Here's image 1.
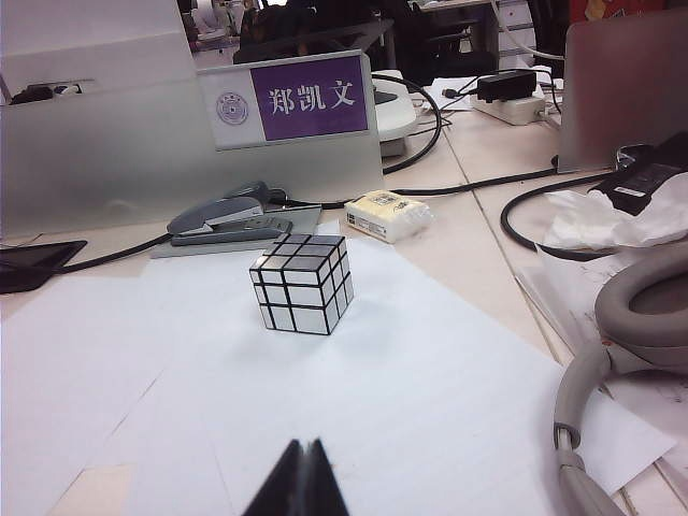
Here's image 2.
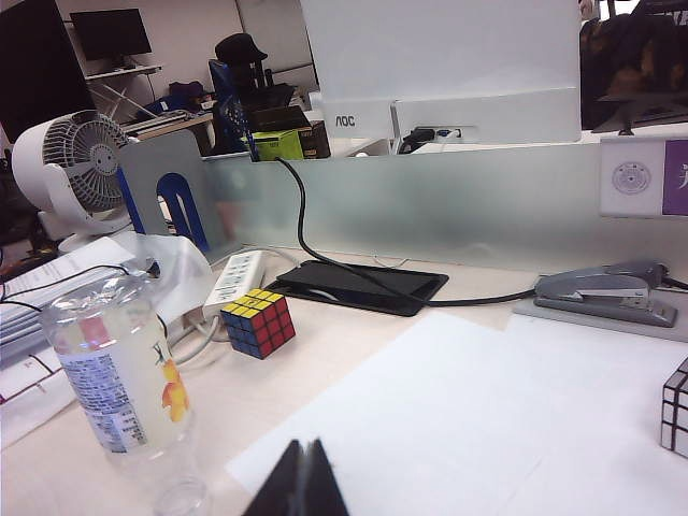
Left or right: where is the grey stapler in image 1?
left
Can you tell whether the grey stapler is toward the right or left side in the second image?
right
